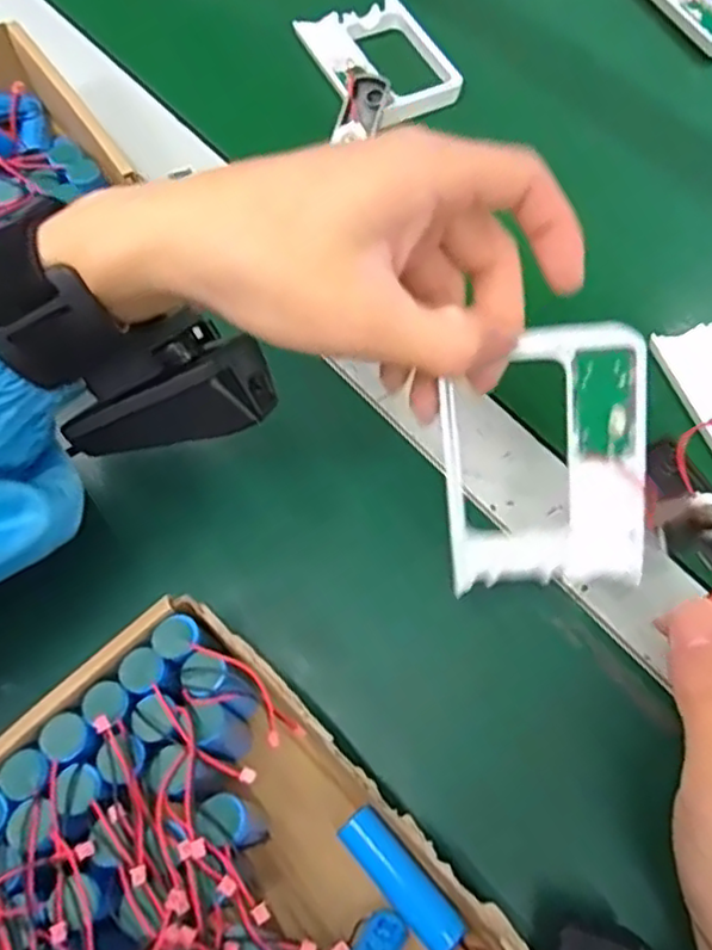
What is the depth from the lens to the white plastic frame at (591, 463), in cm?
27.0
